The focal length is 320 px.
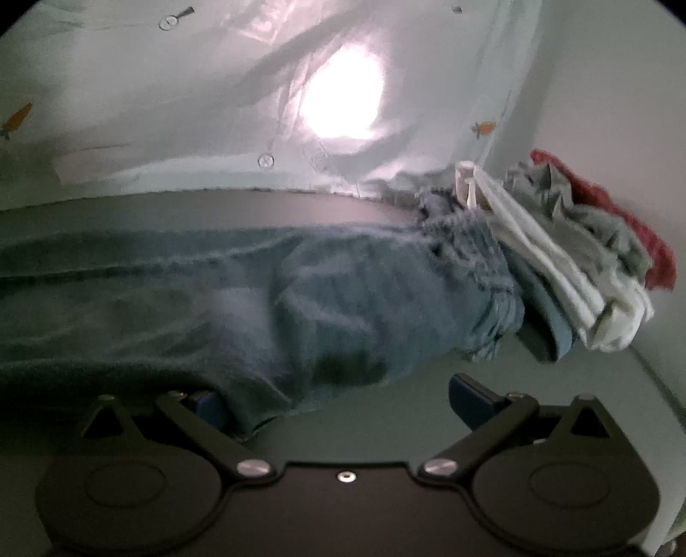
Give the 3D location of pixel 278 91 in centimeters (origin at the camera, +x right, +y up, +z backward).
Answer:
(-10.9, 30.6, -40.0)

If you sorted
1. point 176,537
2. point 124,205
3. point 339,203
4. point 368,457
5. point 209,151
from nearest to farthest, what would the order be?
point 176,537, point 368,457, point 124,205, point 209,151, point 339,203

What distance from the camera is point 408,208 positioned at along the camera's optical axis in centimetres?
60.1

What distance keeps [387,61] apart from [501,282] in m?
0.420

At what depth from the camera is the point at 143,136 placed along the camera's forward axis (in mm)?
349

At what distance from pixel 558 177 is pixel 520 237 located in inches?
4.26

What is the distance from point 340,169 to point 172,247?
14.56 inches

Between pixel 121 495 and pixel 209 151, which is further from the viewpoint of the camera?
pixel 209 151

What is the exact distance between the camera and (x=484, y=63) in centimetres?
47.1

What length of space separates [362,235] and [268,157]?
0.289 meters

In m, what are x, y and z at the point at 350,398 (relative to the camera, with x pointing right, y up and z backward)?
(0.000, -0.076, -0.222)

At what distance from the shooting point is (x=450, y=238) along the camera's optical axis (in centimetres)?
33.4

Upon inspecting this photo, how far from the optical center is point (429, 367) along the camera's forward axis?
0.267m

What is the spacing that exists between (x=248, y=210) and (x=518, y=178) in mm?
377

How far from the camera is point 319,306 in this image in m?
0.234

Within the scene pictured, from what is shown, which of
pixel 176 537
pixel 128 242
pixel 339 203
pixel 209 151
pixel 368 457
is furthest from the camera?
pixel 339 203

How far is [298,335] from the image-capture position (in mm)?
208

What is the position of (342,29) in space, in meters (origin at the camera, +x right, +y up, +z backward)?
(-0.012, 0.408, -0.363)

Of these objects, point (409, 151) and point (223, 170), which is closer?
point (223, 170)

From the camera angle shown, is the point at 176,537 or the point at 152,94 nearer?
the point at 176,537

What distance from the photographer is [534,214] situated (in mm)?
348

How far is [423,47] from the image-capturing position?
1.396ft

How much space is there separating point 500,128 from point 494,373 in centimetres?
55.8
